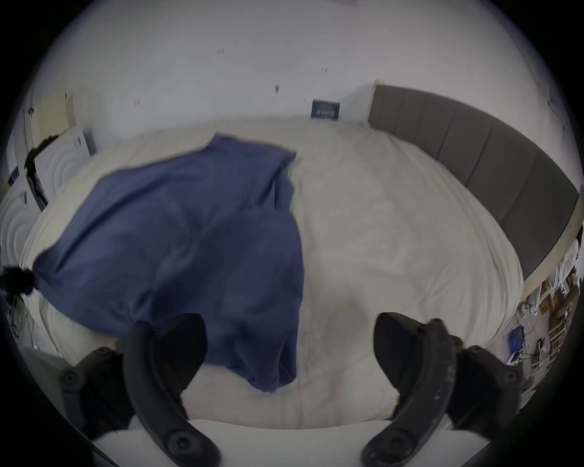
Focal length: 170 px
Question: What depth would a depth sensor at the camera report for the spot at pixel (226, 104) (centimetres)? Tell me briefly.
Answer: Depth: 81.6 centimeters.

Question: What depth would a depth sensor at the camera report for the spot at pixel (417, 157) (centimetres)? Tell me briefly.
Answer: Depth: 45.1 centimeters.

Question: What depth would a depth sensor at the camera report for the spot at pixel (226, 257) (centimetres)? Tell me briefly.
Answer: Depth: 21.3 centimeters.

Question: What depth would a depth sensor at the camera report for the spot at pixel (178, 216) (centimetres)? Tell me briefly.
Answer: Depth: 25.7 centimeters.

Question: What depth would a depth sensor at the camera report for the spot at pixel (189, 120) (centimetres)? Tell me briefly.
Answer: Depth: 83.2 centimeters.

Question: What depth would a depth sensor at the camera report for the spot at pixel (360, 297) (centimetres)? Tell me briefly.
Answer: Depth: 17.2 centimeters.

